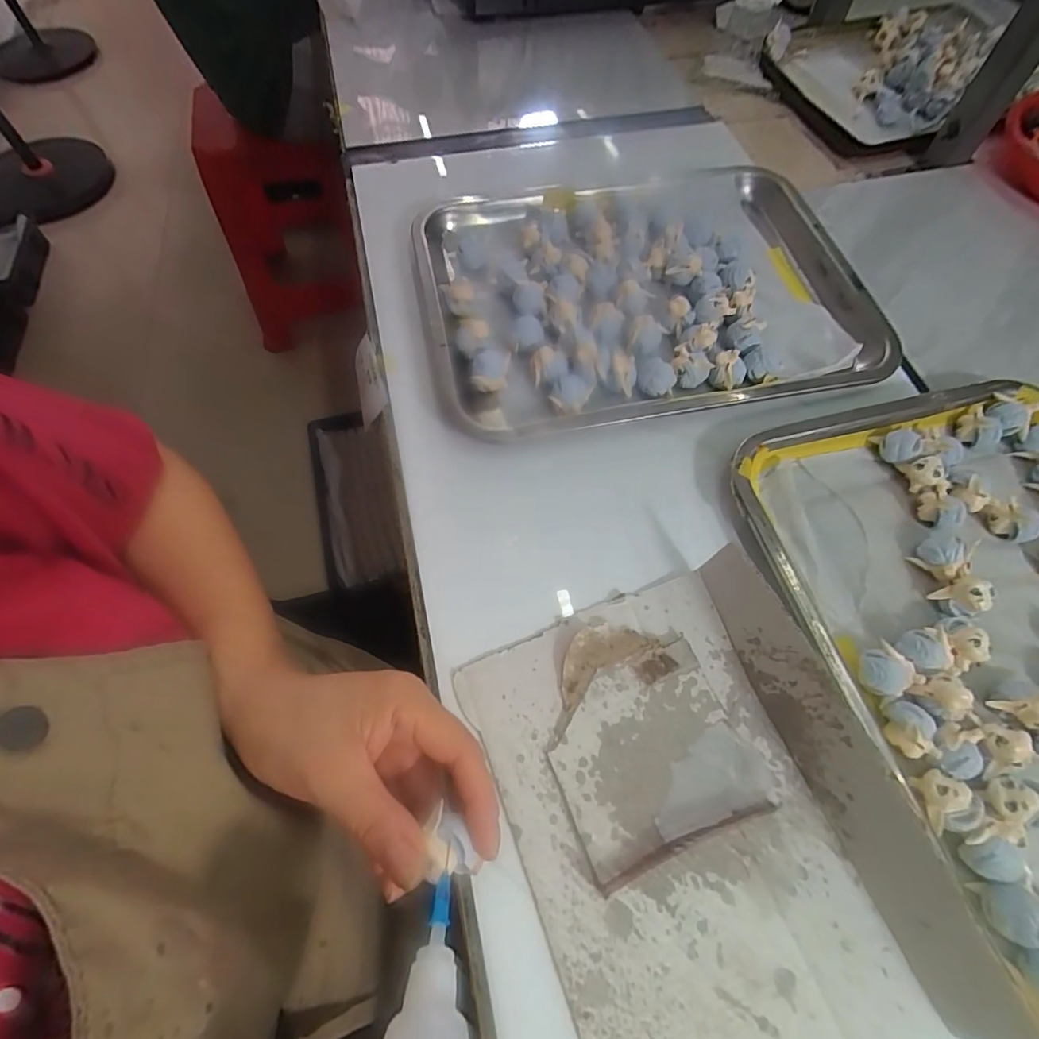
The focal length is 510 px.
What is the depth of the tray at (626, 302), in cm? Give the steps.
Opposite edges: (429, 360), (869, 292)
Actual size: about 36.9 cm
Size in the image = sqrt((869 - 429)^2 + (360 - 292)^2) = 445 px
Depth = focal length * actual size / size in the image = 510 * 36.9 / 445 = 42.3 cm
